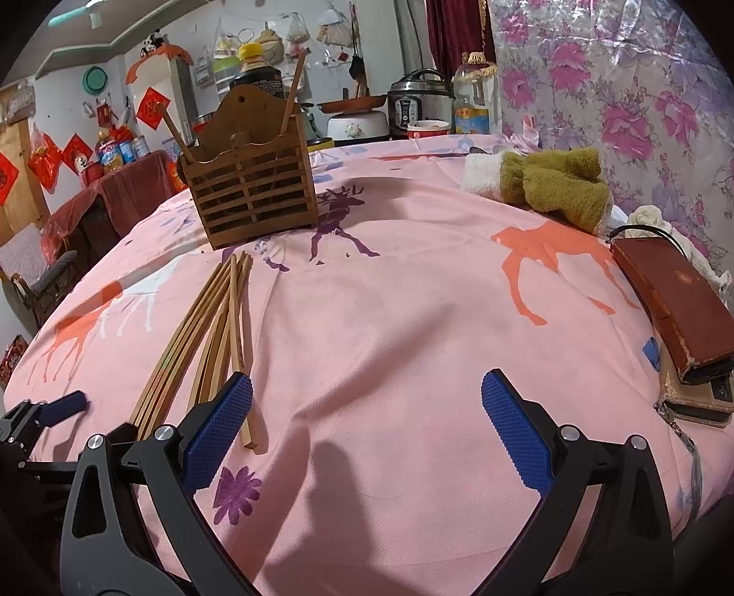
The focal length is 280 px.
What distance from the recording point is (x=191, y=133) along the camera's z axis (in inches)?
72.02

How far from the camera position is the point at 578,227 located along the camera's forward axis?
0.772 feet

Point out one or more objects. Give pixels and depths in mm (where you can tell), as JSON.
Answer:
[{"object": "cooker", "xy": [418, 110], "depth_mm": 787}, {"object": "brown wallet", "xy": [675, 307]}, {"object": "holder", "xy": [257, 197], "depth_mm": 292}, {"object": "chopsticks", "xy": [202, 330], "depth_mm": 203}, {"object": "phone", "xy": [702, 399]}]

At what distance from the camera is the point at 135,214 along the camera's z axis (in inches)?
52.41

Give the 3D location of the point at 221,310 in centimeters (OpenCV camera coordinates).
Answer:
(-12.2, 1.4, 21.5)

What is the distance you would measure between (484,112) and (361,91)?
1816 millimetres

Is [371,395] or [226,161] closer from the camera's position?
[371,395]

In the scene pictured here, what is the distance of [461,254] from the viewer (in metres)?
0.229

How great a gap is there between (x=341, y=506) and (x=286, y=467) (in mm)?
32

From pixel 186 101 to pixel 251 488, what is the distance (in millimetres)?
2893

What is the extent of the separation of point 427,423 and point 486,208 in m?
0.246

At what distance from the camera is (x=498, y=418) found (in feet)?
0.295

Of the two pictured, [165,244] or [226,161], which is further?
[165,244]

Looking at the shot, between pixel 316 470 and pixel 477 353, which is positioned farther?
pixel 477 353

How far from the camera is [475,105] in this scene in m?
0.639

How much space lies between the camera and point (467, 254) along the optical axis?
0.749ft

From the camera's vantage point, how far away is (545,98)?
402 mm

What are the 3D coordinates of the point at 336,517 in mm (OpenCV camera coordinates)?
(-13, 96, 92)
